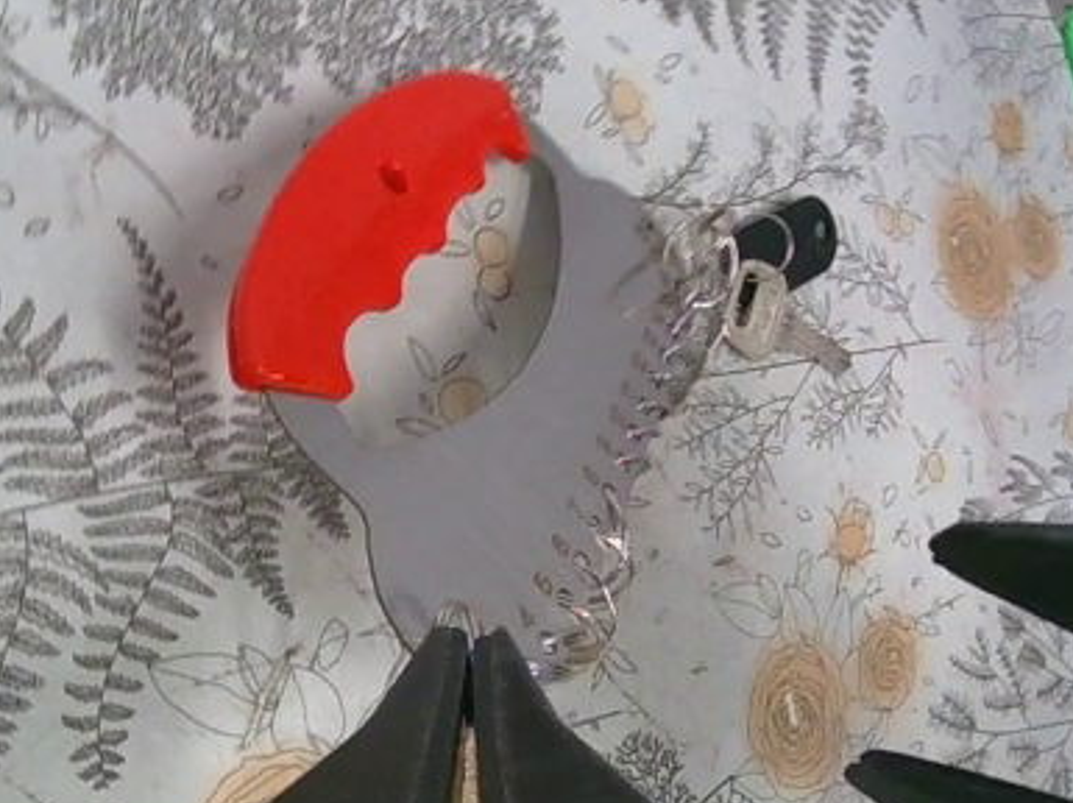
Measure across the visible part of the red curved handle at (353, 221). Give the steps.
Real size ≈ 2.8 cm
Edges: (290, 174), (410, 264)
Apparent size = √((410 − 290)² + (264 − 174)²) = 150 px
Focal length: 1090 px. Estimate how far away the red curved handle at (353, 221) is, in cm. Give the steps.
Distance from the camera = focal length × real size / apparent size = 1090 × 2.8 / 150 = 20.3 cm
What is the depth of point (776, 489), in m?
0.288
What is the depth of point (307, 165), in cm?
19.7
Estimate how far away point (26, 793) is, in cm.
17.6
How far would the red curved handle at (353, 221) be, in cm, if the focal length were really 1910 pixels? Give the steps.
Distance from the camera = focal length × real size / apparent size = 1910 × 2.8 / 150 = 35.7 cm
